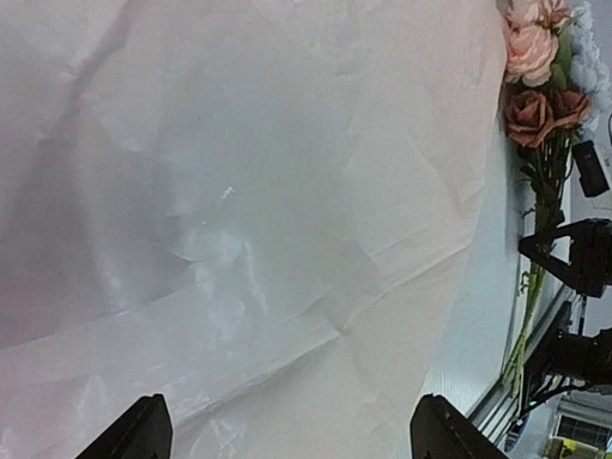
camera range to pixel x=508, y=273 (m): 0.383
closest between pixel x=550, y=100 and pixel x=346, y=239: pixel x=346, y=239
pixel x=135, y=185 z-depth (m): 0.139
less depth (pixel x=442, y=41 vs pixel x=478, y=248): pixel x=442, y=41
depth at pixel x=12, y=433 (m): 0.112
